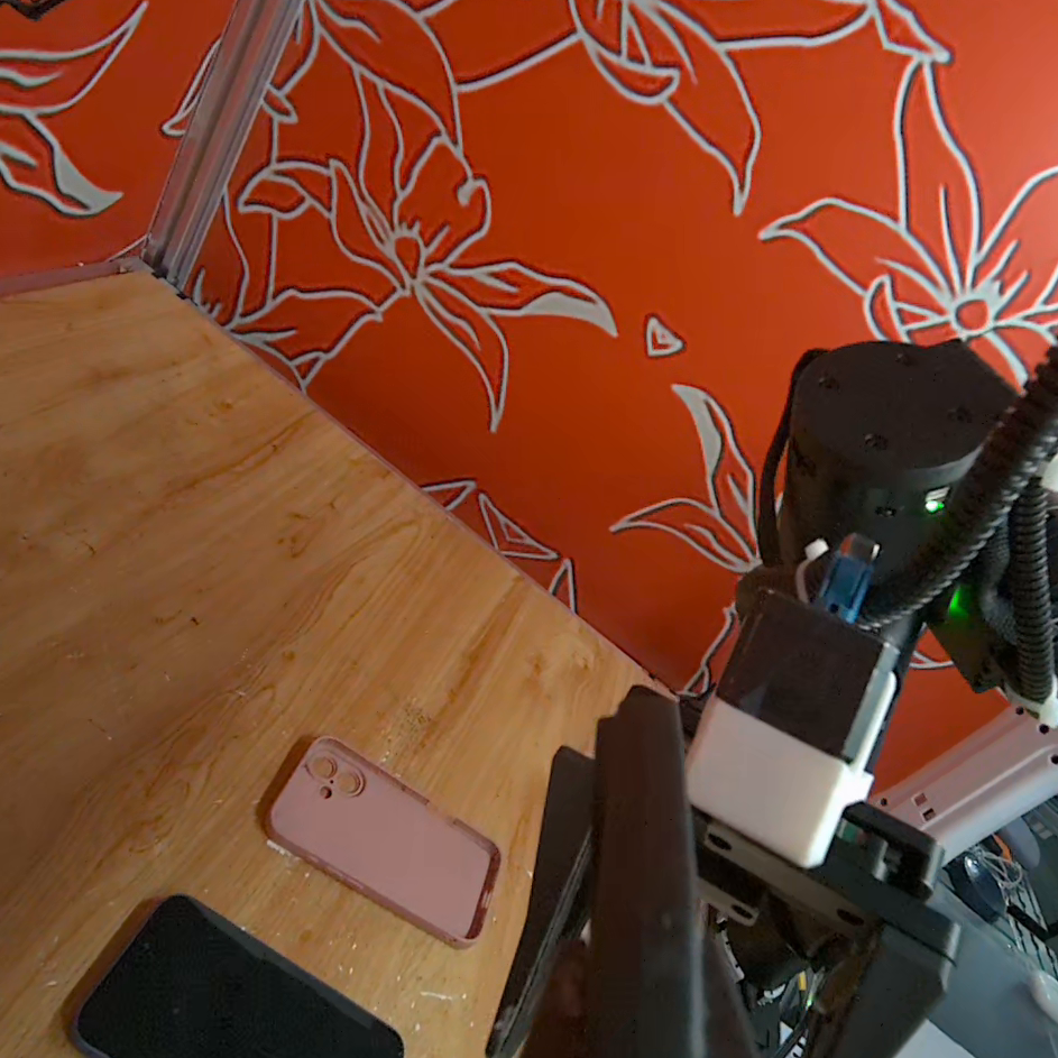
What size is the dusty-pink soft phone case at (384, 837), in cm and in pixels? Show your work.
Real span ≈ 15.0 cm
Endpoints: (288, 781), (490, 900)
Span in the image = √((490 − 288)² + (900 − 781)²) = 234 px
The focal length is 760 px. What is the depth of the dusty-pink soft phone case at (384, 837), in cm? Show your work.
Depth = focal length × real span ÷ span in the image = 760 × 15.0 ÷ 234 = 48.7 cm
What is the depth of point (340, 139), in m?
0.71
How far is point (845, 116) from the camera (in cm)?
63.2
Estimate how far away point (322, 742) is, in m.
0.50
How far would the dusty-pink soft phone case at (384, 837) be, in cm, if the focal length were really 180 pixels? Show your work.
Depth = focal length × real span ÷ span in the image = 180 × 15.0 ÷ 234 = 11.5 cm
